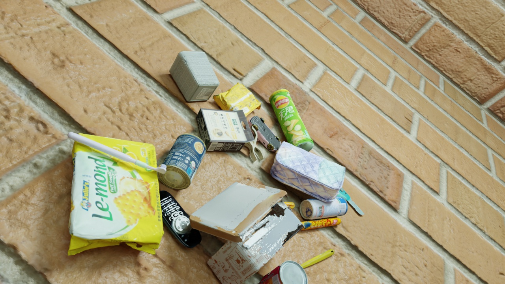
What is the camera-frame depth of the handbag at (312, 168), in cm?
97.9
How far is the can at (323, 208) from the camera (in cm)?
96.5
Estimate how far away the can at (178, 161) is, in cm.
80.8
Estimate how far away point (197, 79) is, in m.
0.964
